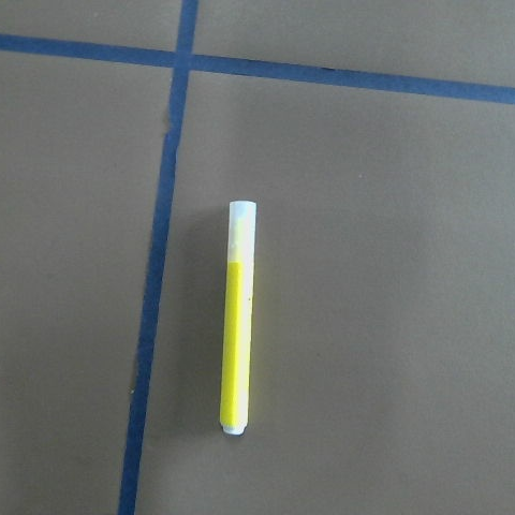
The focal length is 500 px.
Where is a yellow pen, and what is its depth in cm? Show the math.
Position in the image: (243, 209)
Opposite edges: (233, 434), (242, 201)
Span in the image = √((242 − 233)² + (434 − 201)²) = 233 px
Physical span ≈ 13.3 cm
Distance = focal length × physical span / span in the image = 500 × 13.3 / 233 = 28.5 cm
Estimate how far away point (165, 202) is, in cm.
29.9
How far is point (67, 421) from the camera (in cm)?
29.3
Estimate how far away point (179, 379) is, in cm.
29.4
